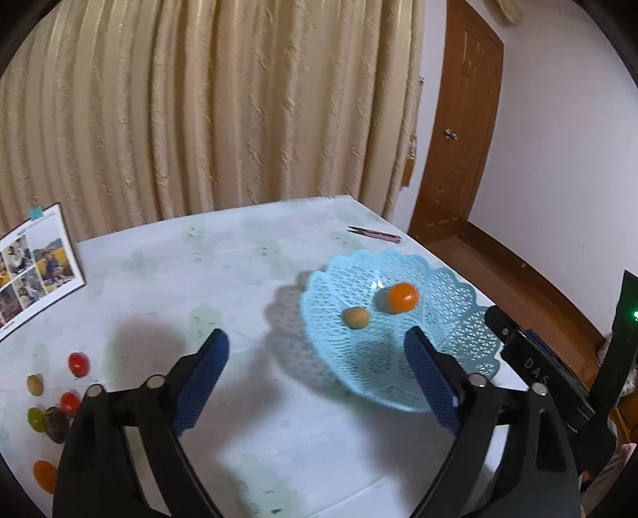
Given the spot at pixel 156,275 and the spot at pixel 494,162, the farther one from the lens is the spot at pixel 494,162.
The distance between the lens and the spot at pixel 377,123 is 89 centimeters.
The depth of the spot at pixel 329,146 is 90 centimeters.
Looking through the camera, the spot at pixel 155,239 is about 37 centimeters away.
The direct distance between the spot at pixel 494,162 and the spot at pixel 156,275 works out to 260 centimeters.
